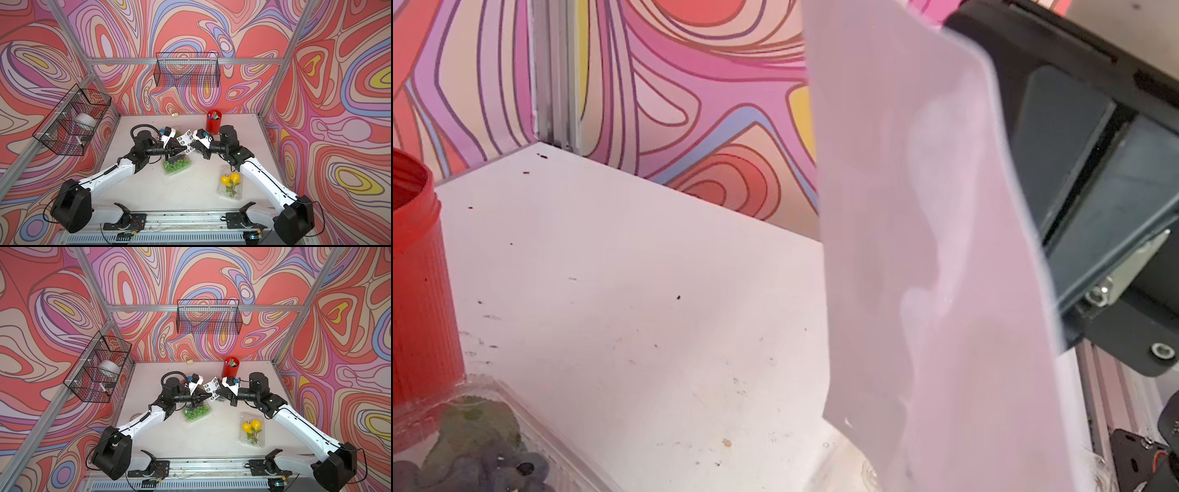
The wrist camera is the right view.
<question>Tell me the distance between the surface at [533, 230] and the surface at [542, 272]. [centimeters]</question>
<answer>Around 6.7 centimeters, point to point.</answer>
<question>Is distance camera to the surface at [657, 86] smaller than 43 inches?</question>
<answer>yes</answer>
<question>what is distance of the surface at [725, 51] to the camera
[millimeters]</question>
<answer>That's 724 millimeters.</answer>
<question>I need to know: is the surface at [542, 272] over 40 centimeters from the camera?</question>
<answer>yes</answer>
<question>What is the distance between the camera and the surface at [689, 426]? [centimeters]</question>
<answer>45.9 centimeters from the camera.</answer>
